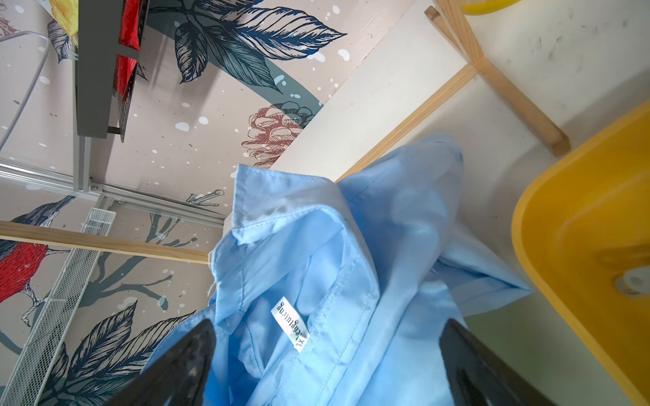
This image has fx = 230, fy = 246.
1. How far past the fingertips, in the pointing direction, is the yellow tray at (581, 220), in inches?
About 3.6 in.
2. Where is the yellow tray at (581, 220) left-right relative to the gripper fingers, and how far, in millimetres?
Right: 197 mm.
